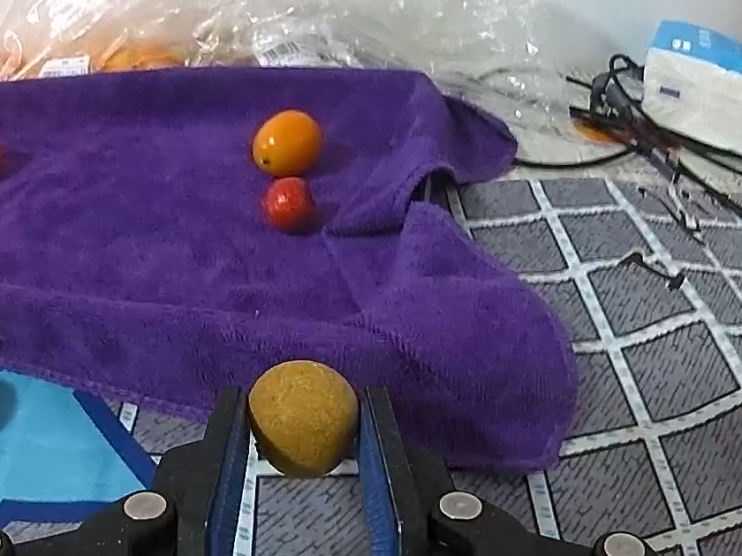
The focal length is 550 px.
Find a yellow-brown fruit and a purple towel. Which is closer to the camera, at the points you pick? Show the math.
Yellow-brown fruit: at (301, 427), depth ≈ 10.4 cm
Purple towel: at (132, 246), depth ≈ 23.5 cm
Depths: 10.4 < 23.5
Closer: yellow-brown fruit
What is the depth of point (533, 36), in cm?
34.5
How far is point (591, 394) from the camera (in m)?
0.160
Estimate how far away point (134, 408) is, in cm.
17.3
